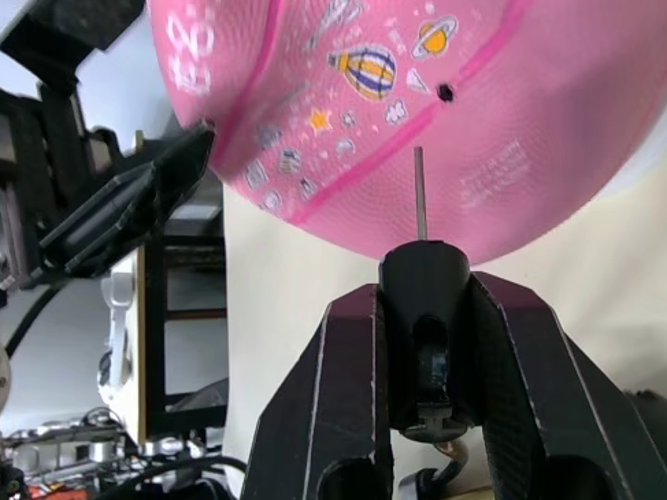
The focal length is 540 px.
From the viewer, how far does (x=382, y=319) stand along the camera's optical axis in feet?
0.277

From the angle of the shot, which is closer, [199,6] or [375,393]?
[375,393]

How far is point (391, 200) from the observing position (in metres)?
0.187

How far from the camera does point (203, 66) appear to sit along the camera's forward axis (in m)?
0.171

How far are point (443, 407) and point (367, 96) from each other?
0.403 ft

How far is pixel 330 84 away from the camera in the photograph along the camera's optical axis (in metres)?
0.180

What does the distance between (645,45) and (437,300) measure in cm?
9.1

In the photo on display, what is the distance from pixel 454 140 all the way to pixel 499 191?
2.1cm

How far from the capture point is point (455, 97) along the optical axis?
0.522 feet

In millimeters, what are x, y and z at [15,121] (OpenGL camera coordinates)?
(-111, 45, -193)

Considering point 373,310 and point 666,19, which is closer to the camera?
point 373,310

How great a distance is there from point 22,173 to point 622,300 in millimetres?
217

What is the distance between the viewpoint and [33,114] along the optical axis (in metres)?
0.201

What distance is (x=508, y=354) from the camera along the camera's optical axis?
0.229ft

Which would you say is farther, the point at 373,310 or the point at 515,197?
the point at 515,197

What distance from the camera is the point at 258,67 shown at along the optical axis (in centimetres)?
17.4

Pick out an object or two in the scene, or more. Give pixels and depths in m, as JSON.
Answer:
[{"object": "ball", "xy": [482, 74], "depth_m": 0.149}]

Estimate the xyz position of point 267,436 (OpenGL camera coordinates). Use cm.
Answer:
(-0.8, -2.2, -6.3)
